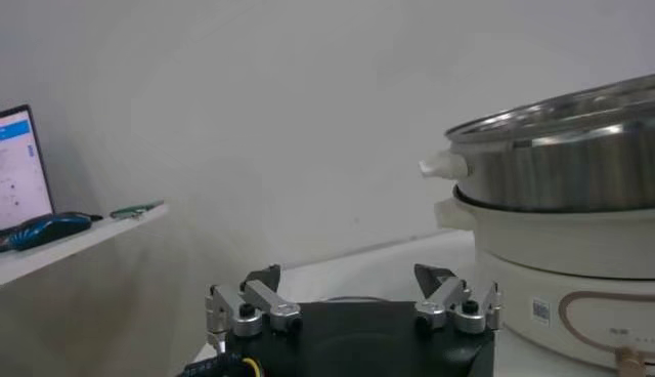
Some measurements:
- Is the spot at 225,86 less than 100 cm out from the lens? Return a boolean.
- true
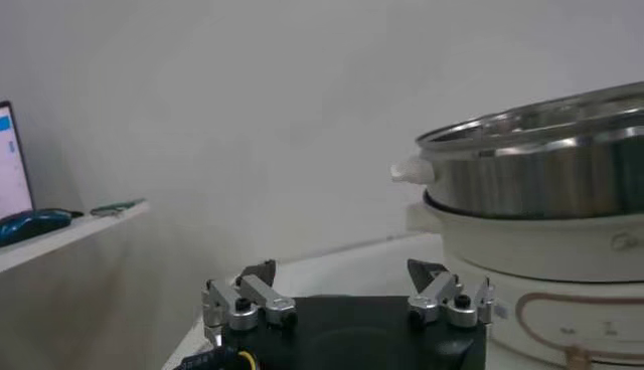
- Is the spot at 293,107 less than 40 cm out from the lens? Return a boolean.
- false
